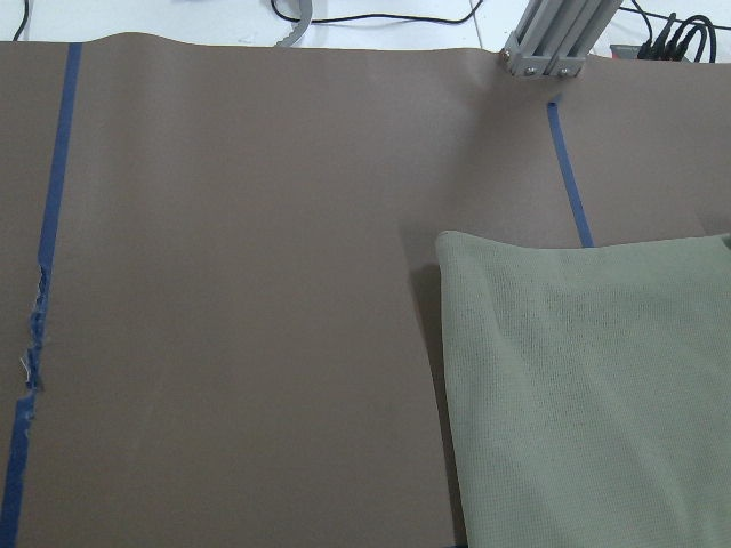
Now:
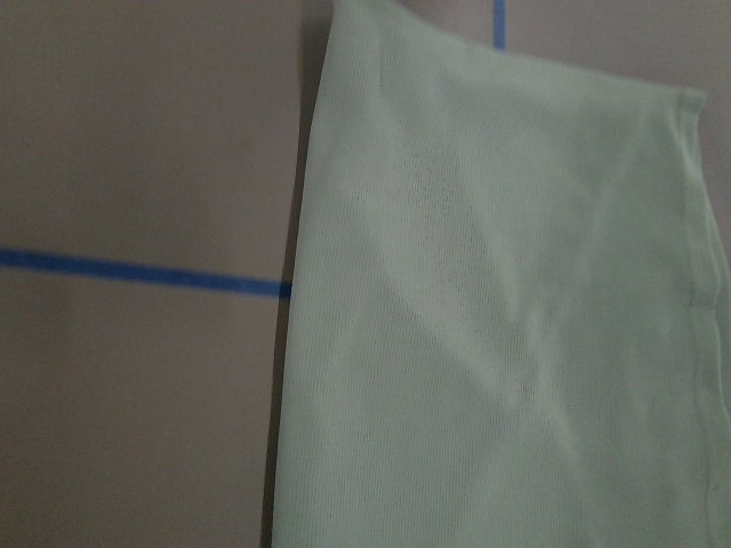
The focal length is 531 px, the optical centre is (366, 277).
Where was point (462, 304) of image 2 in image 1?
[632, 525]
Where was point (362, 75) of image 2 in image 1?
[478, 319]
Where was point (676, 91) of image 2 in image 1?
out of view
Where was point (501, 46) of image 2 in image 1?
[590, 244]
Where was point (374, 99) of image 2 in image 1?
[494, 338]
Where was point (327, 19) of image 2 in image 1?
[433, 273]
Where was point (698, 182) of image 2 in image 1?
out of view
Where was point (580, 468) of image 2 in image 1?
out of view
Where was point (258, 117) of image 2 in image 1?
[399, 386]
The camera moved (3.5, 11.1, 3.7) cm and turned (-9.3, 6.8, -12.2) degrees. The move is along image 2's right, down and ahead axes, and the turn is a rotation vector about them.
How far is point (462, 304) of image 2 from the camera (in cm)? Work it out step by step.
Same point in image 1: (632, 525)
Lens distortion: small
Corrected for the turn = (632, 525) rotated by (9.3, -6.8, 12.2) degrees = (501, 457)
Disparity in y = 457 - 304 = 153 px
Pixels from centre = 457 - 277 = 180 px
Depth = (focal length * move down - pixels from centre * move ahead) / disparity = (531 * 11.1 - 180 * 3.7) / 153 = (5894.1 - 666) / 153 = 5228.1 / 153 = 34.2 cm
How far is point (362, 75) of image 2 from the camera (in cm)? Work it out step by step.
Same point in image 1: (478, 319)
Lens distortion: small
Corrected for the turn = (478, 319) rotated by (9.3, -6.8, 12.2) degrees = (412, 249)
Disparity in y = 249 - 75 = 174 px
Pixels from centre = 249 - 277 = -28 px
Depth = (focal length * move down - pixels from centre * move ahead) / disparity = (531 * 11.1 - (-28) * 3.7) / 174 = (5894.1 - (-103.6)) / 174 = 5997.7 / 174 = 34.5 cm
